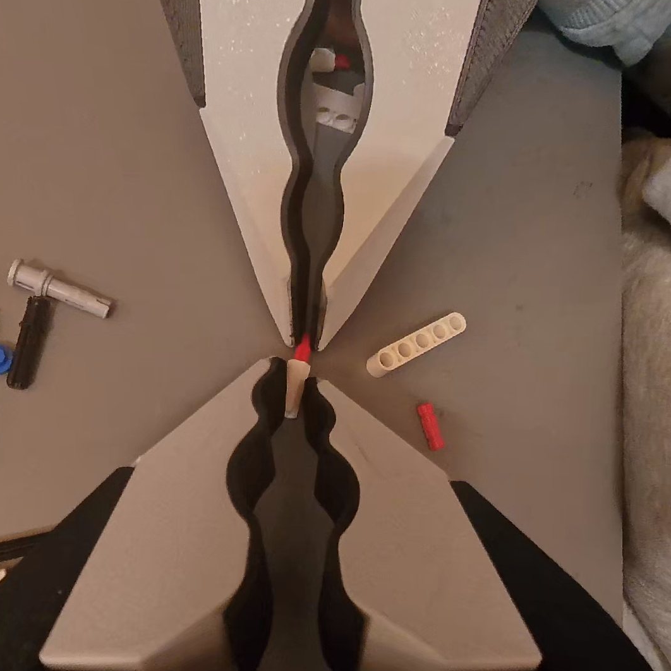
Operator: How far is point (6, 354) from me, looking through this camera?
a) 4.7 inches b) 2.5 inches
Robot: a
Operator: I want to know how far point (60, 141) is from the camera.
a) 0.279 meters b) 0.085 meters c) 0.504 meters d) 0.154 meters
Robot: d
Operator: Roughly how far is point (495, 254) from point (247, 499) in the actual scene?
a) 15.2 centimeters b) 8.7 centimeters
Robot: a
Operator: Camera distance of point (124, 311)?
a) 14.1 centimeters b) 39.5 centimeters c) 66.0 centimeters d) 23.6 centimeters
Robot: a
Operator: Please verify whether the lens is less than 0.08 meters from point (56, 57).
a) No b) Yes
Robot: a
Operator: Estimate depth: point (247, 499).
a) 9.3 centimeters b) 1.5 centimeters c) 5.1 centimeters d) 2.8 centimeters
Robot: a
